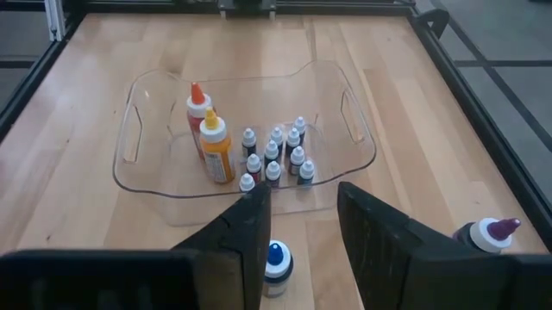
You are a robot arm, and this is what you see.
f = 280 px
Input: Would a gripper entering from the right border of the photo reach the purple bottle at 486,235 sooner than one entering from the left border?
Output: yes
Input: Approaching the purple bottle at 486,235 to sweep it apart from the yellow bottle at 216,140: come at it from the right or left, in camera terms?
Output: left
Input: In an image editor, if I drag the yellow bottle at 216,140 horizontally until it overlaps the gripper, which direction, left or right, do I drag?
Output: right
